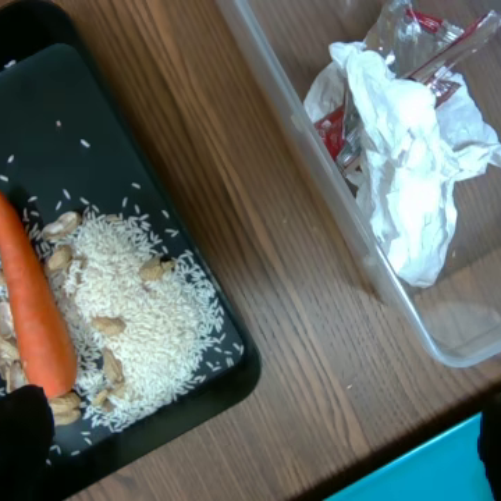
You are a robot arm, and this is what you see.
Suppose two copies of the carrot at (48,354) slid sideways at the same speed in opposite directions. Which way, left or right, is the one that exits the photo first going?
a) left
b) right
a
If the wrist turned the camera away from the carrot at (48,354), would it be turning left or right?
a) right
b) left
a
